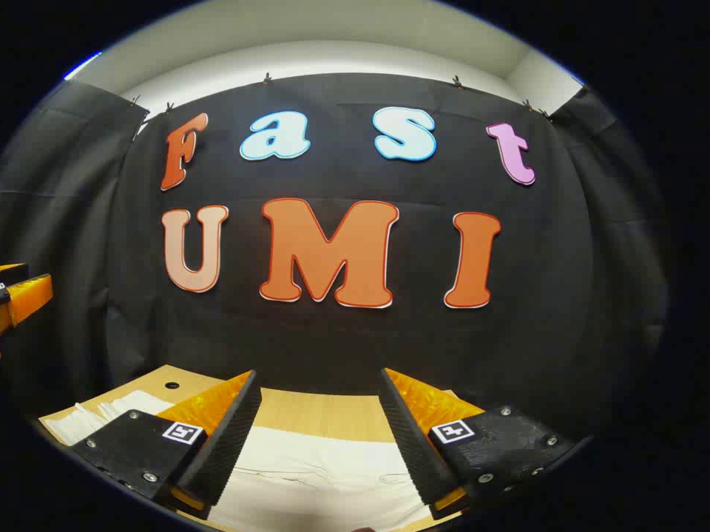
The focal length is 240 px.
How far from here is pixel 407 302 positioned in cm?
59.5

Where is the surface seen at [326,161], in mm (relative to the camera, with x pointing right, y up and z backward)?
(-64, 305, -550)

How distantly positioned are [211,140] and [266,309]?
615 millimetres

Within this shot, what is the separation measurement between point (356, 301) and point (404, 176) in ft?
1.252

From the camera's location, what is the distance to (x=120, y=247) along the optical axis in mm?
489

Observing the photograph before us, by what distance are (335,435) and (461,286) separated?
0.551m

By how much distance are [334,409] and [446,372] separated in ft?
1.190

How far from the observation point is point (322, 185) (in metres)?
0.554

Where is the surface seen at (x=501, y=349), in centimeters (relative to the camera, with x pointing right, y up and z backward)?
(49.5, -29.8, -62.7)

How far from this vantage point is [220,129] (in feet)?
1.739

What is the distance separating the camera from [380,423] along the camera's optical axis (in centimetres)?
52.2

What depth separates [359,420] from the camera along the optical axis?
53.4 cm

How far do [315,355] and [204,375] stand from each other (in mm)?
461

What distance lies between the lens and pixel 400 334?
0.605m

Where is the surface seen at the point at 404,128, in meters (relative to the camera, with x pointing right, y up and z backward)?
(0.155, 0.432, -0.550)

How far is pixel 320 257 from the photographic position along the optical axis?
1.855ft

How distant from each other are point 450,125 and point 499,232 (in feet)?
1.263

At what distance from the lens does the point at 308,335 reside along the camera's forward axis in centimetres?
59.9
